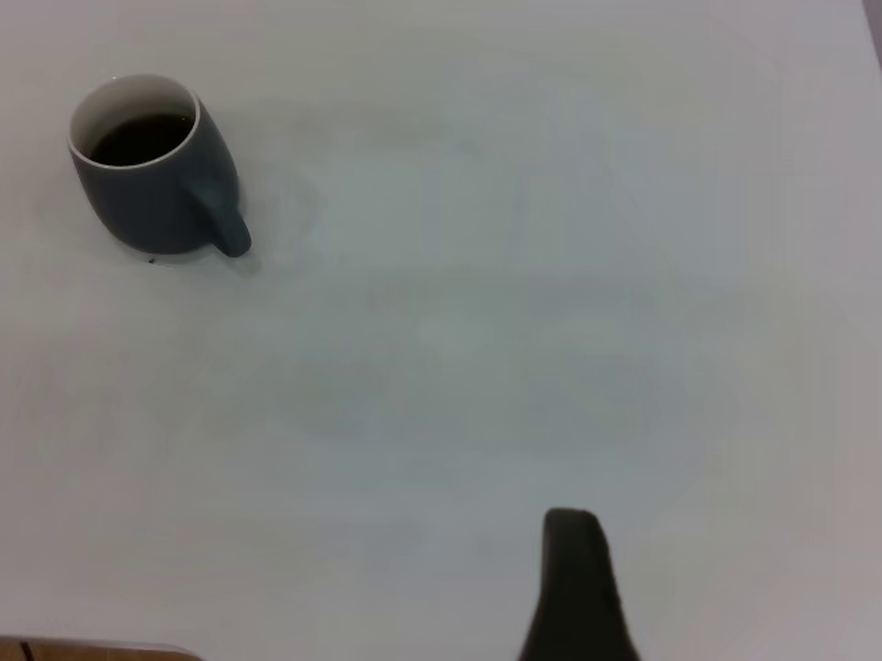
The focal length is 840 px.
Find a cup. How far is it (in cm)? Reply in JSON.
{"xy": [172, 203], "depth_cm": 51.8}
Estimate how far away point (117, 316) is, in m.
0.536
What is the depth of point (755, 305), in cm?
54.5
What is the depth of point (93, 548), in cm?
46.2
